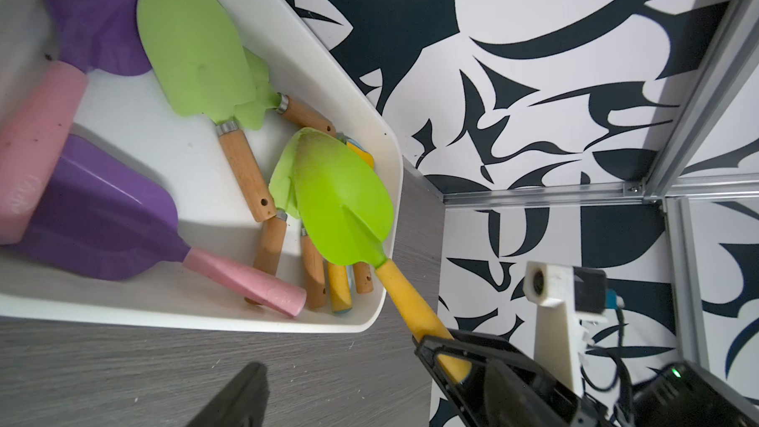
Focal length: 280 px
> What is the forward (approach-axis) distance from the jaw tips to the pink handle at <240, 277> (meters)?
0.119 m more.
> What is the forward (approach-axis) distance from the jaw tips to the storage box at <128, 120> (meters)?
0.148 m more.
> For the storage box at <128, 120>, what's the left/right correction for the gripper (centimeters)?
Should be 17.4 cm left.
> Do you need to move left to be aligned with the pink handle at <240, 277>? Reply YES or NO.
YES
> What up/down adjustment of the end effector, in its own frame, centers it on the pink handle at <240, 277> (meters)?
Shift 0.052 m down.
